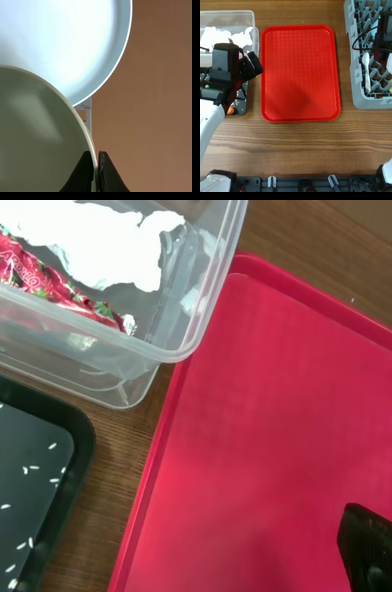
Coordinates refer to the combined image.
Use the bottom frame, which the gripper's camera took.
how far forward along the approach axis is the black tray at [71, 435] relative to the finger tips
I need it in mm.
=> About 148 mm.
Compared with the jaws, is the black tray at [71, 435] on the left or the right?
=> Left for the black tray at [71, 435].
